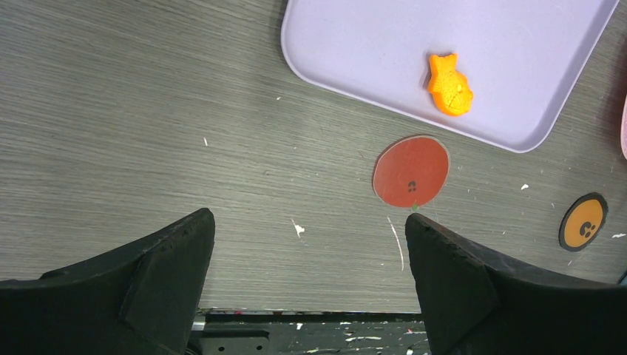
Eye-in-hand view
Input: Robot gripper question: is the red coaster located at (411, 171) more than 48 centimetres from the fingertips in a straight line? Yes or no?
Output: no
Input: Which object is more distant from the gripper's fingertips, the orange fish pastry or the lilac tray located at (355, 44)?
Output: the orange fish pastry
